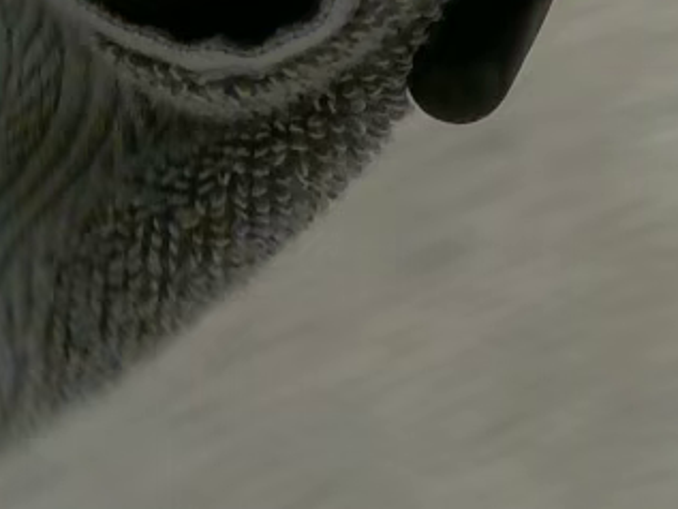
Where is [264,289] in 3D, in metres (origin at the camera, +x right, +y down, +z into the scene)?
(-0.050, 0.024, 0.603)

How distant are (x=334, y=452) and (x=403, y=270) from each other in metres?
0.13

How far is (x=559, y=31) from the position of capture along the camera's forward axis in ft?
1.90

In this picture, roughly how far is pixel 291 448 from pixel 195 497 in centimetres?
7.3

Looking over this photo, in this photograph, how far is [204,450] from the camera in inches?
23.68

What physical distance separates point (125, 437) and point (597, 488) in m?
0.32

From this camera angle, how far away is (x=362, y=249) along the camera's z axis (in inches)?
23.32

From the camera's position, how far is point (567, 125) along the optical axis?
0.57 m

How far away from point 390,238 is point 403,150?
6.3cm

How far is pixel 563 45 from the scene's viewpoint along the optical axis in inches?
22.70

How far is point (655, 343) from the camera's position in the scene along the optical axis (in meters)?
0.55

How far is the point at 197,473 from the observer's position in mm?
601

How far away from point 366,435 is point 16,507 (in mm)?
248

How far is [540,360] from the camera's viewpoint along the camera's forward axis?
0.56 metres

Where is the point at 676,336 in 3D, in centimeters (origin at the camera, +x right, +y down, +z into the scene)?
(22.5, 5.6, 54.3)

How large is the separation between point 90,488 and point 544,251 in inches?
13.77

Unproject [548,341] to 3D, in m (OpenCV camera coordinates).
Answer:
(0.141, 0.058, 0.560)

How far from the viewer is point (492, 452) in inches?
22.10
